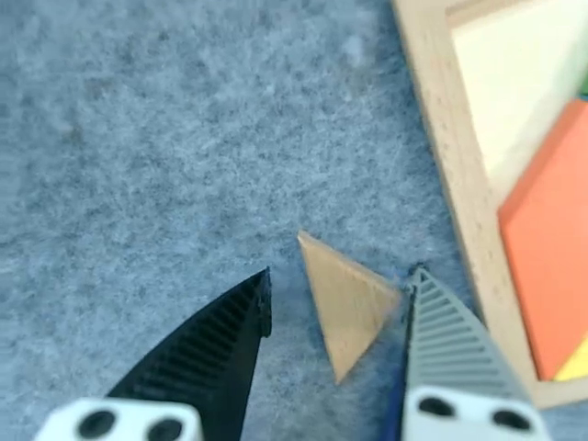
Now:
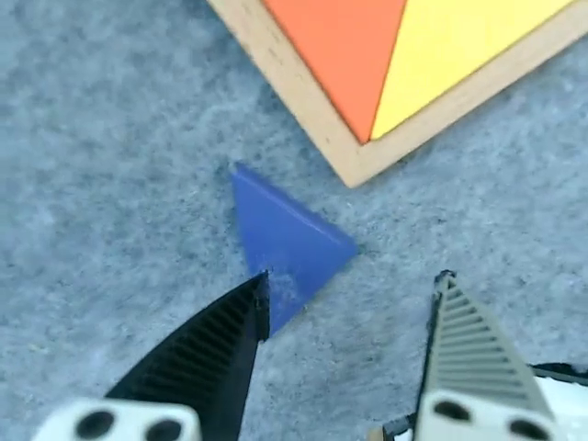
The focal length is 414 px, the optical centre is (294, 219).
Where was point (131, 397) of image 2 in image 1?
on the gripper
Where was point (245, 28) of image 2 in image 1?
[497, 281]
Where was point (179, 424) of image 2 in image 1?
on the gripper
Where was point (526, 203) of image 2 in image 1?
out of view
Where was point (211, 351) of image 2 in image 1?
on the gripper
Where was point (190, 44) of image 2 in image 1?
[432, 269]
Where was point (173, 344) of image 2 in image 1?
on the gripper
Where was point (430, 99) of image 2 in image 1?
out of view
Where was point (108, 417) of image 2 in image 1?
on the gripper
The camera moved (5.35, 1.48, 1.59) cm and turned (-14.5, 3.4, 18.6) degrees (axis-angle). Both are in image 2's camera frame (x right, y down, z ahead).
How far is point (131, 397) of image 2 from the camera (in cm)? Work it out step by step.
Same point in image 1: it moves with the camera, so can't triangulate
Depth by eye ≈ 7.9 cm
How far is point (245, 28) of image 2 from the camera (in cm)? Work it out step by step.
Same point in image 1: (497, 281)
Lens distortion: small
With the camera's turn undone = (497, 281) rotated by (14.5, -3.4, -18.6) degrees = (462, 114)
Disparity in x = 462 - 245 = 217 px
Pixels from centre = 462 - 294 = 168 px
Depth = (focal length · move right - pixels from centre · move ahead) / disparity = (414 · 5.35 - 168 · 1.59) / 217 = (2214.9 - 267.12) / 217 = 1947.78 / 217 = 9.0 cm
